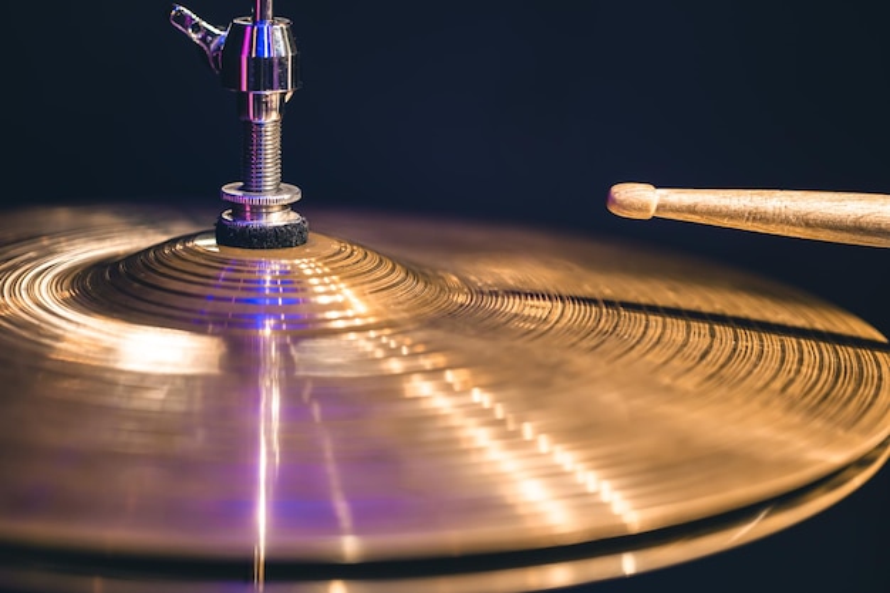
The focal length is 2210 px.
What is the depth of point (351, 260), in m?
0.648
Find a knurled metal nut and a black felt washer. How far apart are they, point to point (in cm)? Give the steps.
Knurled metal nut: pixel (260, 196), depth ≈ 64.8 cm
Black felt washer: pixel (262, 235), depth ≈ 64.3 cm
Offset in the image plane ≈ 1.1 cm
Depth offset = 64.8 - 64.3 = 0.5 cm
Straight-line distance = sqrt(offset in the image plane^2 + depth offset^2) = sqrt(1.1^2 + 0.5^2) = 1.2 cm
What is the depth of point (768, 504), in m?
0.541
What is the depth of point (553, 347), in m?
0.602
